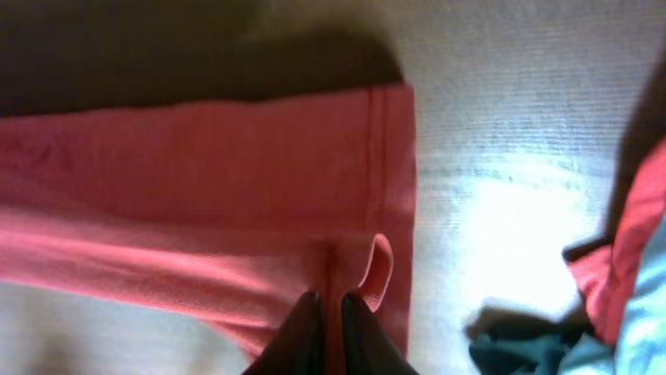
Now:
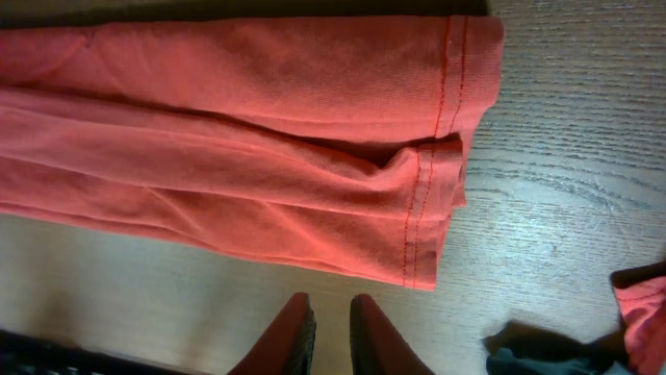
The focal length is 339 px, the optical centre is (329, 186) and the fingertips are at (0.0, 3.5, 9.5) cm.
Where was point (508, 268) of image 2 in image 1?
[472, 258]
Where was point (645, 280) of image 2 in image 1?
[591, 252]
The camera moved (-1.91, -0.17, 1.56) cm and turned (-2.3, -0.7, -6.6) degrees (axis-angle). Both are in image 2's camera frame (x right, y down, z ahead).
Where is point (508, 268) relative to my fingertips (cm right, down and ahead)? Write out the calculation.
Same point in image 1: (472, 258)
Lens distortion: small
Without the rotation = (472, 258) rotated by (2.3, 0.7, 6.6) degrees = (467, 260)
Shift in x = 467 − 508 = -41 px
Pixels from centre = 467 − 329 = 138 px
Depth = (focal length × move right − pixels from centre × move ahead) ÷ shift = (339 × (-1.91) − 138 × 1.56) ÷ (-41) = (-647.49 − 215.28) ÷ (-41) = -862.77 ÷ (-41) = 21.0 cm
Right of the camera = (x − centre x) × depth ÷ focal length = (508 − 329) × 21.0 ÷ 339 = 11.1 cm
Down from the camera = (y − centre y) × depth ÷ focal length = (268 − 186) × 21.0 ÷ 339 = 5.1 cm
Offset = (right, down, depth) − fingertips = (11.1, 5.1, 21.0) − (0.0, 3.5, 9.5) = (11.1, 1.6, 11.5) cm
Would the fingertips close on that exact spot? no
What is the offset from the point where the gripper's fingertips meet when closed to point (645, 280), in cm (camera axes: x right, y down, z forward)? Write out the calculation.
Same point in image 1: (591, 252)
Lens distortion: small
Without the rotation = (591, 252) rotated by (2.3, 0.7, 6.6) degrees = (587, 268)
Shift in x = 587 − 645 = -58 px
Pixels from centre = 587 − 329 = 258 px
Depth = (focal length × move right − pixels from centre × move ahead) ÷ shift = (339 × (-1.91) − 258 × 1.56) ÷ (-58) = (-647.49 − 402.48) ÷ (-58) = -1049.97 ÷ (-58) = 18.1 cm
Right of the camera ≈ 17.1 cm
Down from the camera ≈ 5.1 cm
Offset = (right, down, depth) − fingertips = (17.1, 5.1, 18.1) − (0.0, 3.5, 9.5) = (17.1, 1.6, 8.6) cm
Would the fingertips close on that exact spot? no
